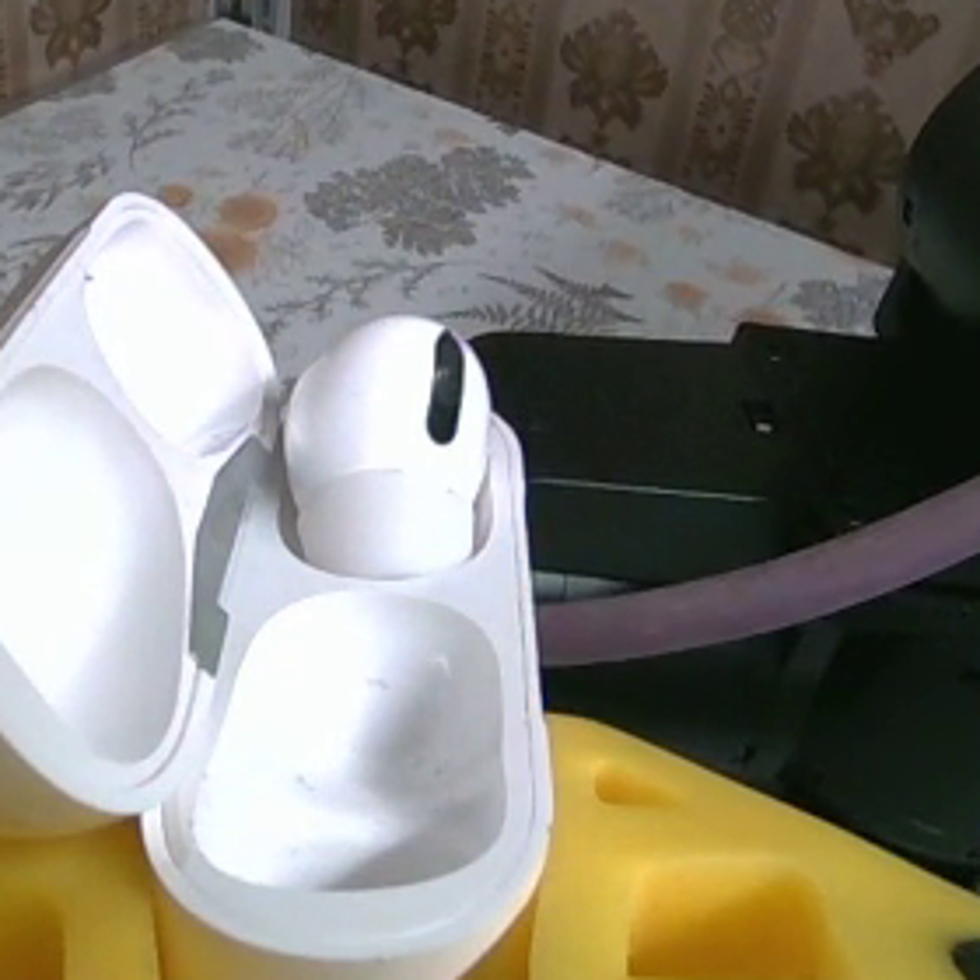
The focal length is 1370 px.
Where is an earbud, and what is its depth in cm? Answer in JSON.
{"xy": [386, 428], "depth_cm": 9.3}
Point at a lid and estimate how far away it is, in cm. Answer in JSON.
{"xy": [12, 586], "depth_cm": 6.7}
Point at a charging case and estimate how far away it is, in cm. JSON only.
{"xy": [75, 621], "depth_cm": 7.1}
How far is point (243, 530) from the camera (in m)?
0.092
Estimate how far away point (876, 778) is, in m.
0.220
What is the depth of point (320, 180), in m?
0.708
